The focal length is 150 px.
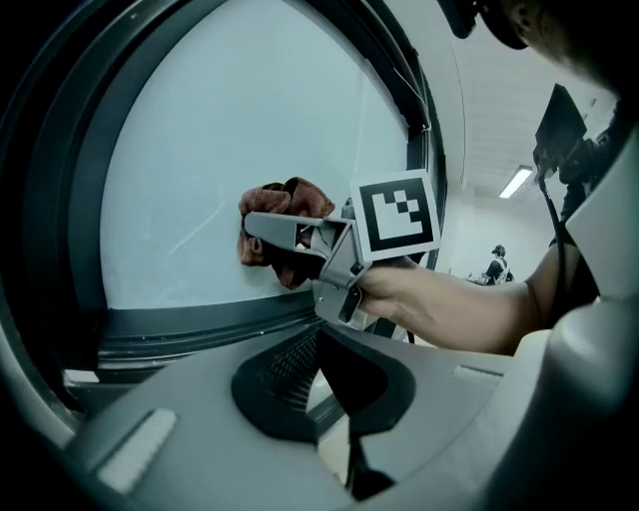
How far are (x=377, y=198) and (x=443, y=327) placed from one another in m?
0.137

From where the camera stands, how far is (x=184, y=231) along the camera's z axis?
13.9 centimetres

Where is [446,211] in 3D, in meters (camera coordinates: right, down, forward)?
(2.484, -0.841, 2.383)

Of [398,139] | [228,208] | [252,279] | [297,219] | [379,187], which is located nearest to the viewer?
[379,187]

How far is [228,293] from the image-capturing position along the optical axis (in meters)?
0.189

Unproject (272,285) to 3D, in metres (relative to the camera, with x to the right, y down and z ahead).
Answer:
(-0.078, 0.053, 0.238)

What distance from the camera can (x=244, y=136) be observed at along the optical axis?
0.160 m

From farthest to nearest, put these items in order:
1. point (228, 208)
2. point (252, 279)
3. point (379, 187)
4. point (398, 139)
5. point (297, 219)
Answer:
1. point (398, 139)
2. point (252, 279)
3. point (228, 208)
4. point (297, 219)
5. point (379, 187)

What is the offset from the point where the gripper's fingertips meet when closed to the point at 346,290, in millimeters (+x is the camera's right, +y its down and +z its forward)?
(18, -18, 31)

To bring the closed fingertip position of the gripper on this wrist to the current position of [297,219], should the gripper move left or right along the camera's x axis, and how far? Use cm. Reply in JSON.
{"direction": "left", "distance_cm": 2.8}

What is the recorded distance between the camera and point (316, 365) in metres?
0.096

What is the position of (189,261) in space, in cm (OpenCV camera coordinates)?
(-15.7, 1.0, 14.8)

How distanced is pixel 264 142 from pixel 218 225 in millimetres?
134

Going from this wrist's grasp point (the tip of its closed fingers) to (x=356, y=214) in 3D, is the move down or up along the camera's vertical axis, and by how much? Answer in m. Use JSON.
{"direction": "up", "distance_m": 0.083}

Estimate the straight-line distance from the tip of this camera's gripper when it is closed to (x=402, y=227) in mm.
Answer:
91

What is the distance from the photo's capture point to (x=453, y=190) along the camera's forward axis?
2.311m

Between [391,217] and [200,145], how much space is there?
0.728 feet

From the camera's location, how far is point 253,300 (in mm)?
214

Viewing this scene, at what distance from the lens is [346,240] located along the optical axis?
116 mm

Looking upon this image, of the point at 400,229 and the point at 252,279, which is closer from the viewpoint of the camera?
the point at 400,229

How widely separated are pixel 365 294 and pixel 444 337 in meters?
0.094

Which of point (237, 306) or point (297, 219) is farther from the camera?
point (237, 306)

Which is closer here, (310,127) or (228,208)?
(228,208)

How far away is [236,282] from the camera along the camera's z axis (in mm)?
195

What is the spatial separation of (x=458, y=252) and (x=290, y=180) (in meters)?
3.530

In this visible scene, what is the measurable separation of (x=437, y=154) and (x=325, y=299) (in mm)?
2677

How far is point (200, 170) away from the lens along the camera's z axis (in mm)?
136
